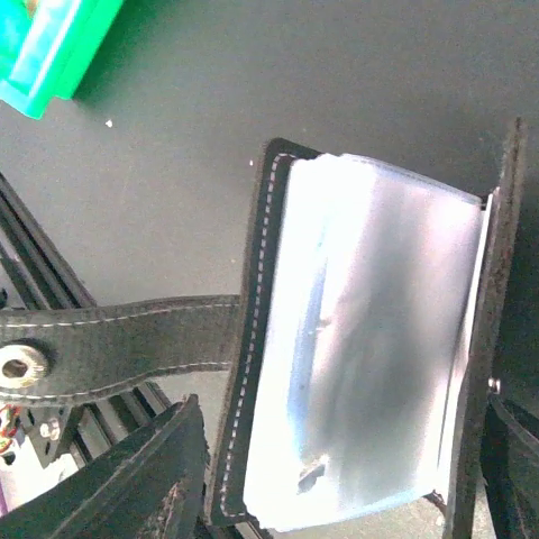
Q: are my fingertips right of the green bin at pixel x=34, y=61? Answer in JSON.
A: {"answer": true}
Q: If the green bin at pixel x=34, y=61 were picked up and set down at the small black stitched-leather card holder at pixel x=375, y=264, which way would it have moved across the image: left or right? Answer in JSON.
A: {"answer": "right"}
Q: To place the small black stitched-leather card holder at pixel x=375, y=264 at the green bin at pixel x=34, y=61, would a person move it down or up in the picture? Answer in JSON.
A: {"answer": "up"}
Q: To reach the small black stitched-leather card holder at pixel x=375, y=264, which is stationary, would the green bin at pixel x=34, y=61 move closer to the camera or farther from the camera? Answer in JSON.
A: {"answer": "closer"}
